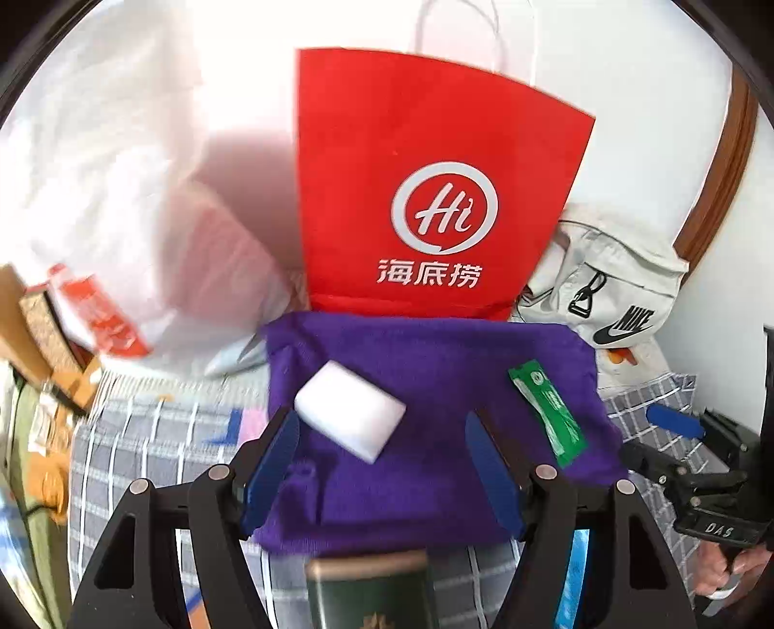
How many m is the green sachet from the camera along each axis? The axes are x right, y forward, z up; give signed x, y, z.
0.194, 0.267, -0.102

